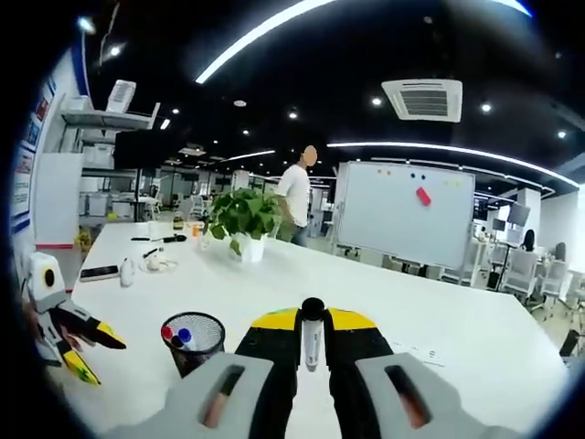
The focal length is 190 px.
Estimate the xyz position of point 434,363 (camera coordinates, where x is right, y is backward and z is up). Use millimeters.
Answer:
(258, -245, -279)

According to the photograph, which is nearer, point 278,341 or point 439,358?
point 278,341

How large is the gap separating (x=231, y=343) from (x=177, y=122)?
4.91 meters

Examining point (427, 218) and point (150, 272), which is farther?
point (427, 218)

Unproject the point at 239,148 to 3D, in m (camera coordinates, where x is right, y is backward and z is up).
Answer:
(-1.893, -4.948, 2.145)

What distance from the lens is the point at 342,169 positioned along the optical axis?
5.23 meters

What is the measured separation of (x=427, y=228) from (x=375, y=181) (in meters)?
0.46

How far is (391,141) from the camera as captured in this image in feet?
11.67

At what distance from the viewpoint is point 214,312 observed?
385 mm

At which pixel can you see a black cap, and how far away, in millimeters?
(313, 306), 113 millimeters

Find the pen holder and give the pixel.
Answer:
(197, 339)

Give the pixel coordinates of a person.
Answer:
(294,197)

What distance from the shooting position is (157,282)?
1.432 ft

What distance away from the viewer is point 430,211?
3.290 ft

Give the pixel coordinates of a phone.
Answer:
(99, 272)

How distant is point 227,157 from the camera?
5204 mm

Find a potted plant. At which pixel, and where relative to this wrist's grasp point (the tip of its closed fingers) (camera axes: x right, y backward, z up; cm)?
(242, 219), offset (-23.7, -53.9, 7.1)

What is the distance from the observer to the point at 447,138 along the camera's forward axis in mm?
2690

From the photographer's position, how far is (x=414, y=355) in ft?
0.93

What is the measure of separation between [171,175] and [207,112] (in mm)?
2529

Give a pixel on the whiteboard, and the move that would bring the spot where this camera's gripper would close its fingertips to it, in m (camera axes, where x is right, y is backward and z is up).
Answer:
[407,224], offset (0.623, -0.971, 0.055)

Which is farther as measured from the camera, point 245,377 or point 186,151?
point 186,151

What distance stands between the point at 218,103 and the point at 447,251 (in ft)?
12.87
